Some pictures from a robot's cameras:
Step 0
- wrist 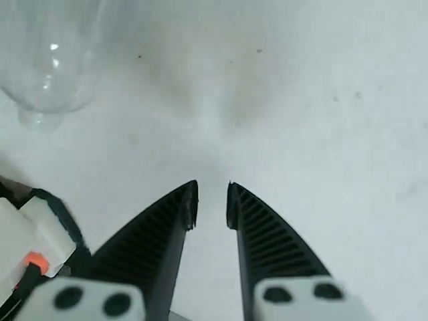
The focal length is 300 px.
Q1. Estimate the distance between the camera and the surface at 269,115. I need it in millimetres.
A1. 137 mm

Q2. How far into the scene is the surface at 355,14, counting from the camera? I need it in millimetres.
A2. 109 mm

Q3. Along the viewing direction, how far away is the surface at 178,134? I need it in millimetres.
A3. 157 mm

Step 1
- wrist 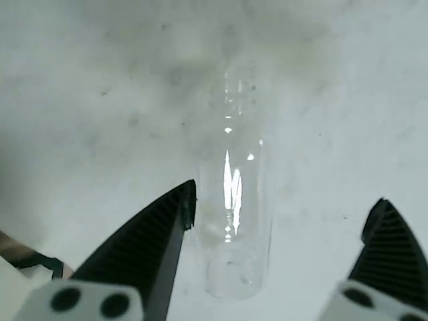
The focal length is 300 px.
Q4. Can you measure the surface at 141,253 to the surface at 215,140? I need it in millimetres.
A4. 86 mm

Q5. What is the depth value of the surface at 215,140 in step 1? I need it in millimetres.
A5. 167 mm

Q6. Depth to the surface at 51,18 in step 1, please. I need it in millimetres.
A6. 142 mm

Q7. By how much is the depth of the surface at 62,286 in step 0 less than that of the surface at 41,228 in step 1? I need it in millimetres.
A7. 108 mm

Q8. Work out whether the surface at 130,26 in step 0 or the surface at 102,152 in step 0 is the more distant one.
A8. the surface at 102,152 in step 0

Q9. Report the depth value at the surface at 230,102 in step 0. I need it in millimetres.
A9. 139 mm

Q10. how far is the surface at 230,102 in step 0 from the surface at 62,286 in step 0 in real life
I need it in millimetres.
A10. 97 mm

